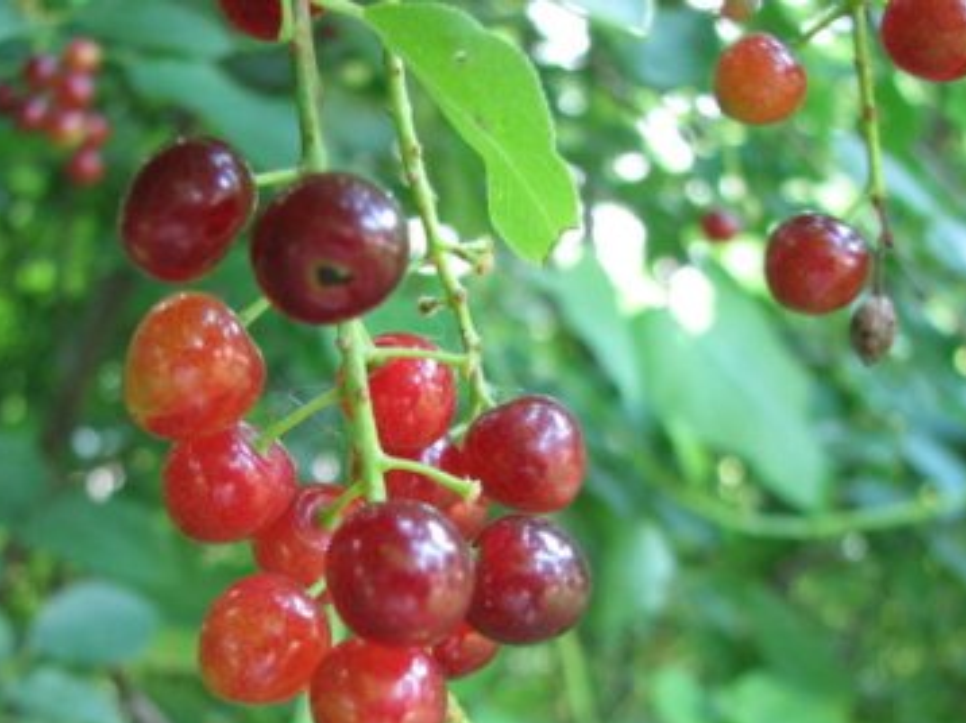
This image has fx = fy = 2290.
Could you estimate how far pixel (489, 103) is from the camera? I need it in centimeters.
That's 13.8 cm.
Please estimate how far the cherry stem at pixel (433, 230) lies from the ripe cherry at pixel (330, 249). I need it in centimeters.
They're about 1.3 cm apart.
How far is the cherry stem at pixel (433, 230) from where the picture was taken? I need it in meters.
0.138 m.
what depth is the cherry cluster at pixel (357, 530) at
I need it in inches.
Close to 5.2 in.
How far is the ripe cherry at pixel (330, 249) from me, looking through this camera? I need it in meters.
I'd estimate 0.127 m.
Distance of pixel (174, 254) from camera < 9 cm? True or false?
False.
